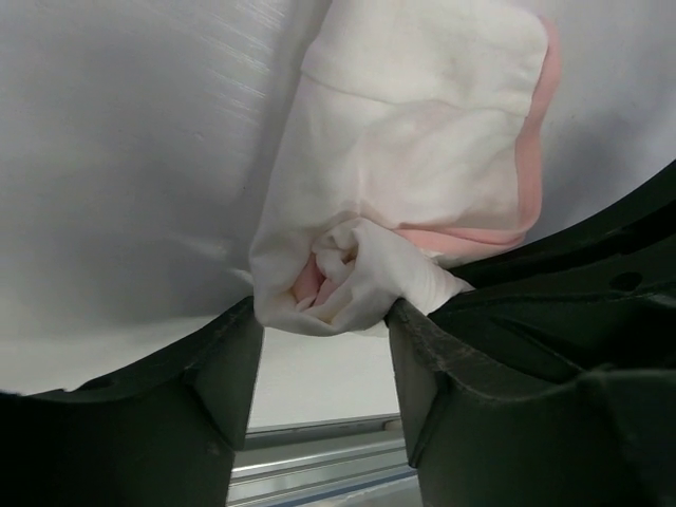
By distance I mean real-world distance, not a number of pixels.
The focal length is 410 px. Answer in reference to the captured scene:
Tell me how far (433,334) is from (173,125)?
8.4cm

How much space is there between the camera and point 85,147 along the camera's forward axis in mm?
95

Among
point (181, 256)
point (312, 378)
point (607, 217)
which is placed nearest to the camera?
point (181, 256)

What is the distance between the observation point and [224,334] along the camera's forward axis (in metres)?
0.108

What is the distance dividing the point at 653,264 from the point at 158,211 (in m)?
0.148

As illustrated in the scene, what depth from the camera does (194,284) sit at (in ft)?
0.439

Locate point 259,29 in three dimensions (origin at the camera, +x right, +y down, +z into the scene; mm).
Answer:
(-19, -53, 94)

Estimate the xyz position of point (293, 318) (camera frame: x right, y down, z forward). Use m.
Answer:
(-0.014, 0.017, 0.118)

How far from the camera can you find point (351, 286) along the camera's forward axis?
0.135 meters

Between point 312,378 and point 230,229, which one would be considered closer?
point 230,229

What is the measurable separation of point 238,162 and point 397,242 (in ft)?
0.198

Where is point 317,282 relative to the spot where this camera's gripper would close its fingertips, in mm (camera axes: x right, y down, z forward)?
(-2, -8, -4)

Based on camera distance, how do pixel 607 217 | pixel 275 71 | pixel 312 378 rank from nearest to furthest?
1. pixel 275 71
2. pixel 607 217
3. pixel 312 378

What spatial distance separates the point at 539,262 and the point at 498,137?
1.97 inches

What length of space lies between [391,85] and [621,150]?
0.138 m

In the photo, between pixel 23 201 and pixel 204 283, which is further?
pixel 204 283

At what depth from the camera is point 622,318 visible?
0.135 meters

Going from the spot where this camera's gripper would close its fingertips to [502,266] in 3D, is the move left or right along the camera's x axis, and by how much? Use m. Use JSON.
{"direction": "right", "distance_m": 0.071}

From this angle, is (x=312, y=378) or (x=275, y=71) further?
(x=312, y=378)

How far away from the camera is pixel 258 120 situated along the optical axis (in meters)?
0.108

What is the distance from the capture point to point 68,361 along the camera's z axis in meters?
0.132

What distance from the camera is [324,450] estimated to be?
0.259 metres

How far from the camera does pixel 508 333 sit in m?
0.162

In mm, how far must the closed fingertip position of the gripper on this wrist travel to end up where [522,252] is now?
82

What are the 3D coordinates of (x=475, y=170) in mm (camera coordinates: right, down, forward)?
(50, -33, 152)

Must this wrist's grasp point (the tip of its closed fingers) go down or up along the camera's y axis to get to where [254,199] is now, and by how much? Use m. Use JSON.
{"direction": "up", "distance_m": 0.034}

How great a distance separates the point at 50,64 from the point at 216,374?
2.78 inches
